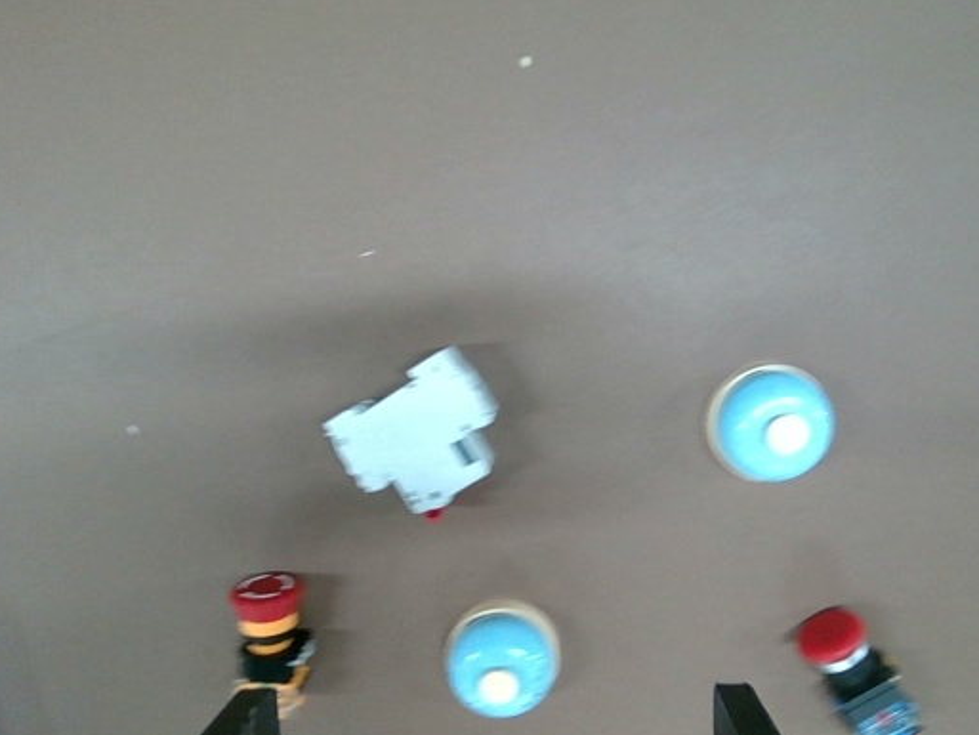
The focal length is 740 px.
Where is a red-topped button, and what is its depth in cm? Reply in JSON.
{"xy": [834, 632], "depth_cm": 40.8}
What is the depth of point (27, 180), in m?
0.388
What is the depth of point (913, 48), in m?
0.370
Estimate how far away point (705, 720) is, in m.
0.442
